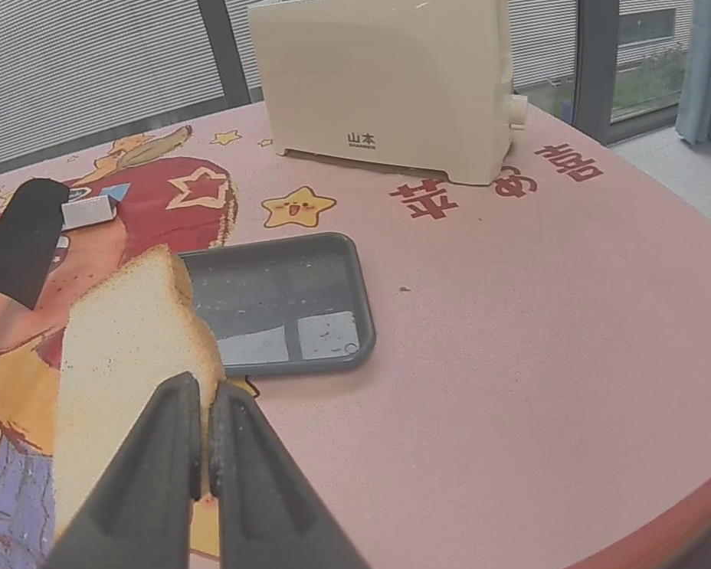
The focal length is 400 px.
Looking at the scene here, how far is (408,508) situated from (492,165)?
0.805 feet

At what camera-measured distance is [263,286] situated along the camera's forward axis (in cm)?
26.3

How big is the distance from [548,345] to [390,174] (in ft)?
0.632

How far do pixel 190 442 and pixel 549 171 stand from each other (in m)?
0.338

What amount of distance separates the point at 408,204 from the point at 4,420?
0.317 metres

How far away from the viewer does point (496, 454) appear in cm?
18.4

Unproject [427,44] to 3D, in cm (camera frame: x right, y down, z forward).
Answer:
(6.4, -17.1, 27.1)

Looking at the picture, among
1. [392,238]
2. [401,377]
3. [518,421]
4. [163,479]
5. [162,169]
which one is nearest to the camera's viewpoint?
[163,479]

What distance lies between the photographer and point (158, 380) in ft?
0.291

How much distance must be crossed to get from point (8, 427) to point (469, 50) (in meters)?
0.397

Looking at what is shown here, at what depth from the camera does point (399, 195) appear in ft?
1.060

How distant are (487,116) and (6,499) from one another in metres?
0.393

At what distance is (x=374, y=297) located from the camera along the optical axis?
25.2cm

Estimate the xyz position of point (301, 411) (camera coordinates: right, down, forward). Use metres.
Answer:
(-0.024, 0.064, 0.202)

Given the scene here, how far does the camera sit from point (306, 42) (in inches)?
11.73

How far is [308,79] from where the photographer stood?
32.2cm

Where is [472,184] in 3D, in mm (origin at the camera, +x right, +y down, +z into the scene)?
(95, -75, 322)

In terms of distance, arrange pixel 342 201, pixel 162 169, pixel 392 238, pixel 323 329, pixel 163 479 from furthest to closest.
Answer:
pixel 162 169, pixel 342 201, pixel 392 238, pixel 323 329, pixel 163 479

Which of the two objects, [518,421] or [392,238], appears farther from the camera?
[392,238]

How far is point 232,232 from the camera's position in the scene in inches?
12.02

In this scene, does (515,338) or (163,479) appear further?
(515,338)

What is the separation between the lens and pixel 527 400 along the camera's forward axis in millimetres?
200

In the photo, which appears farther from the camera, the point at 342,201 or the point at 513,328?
the point at 342,201
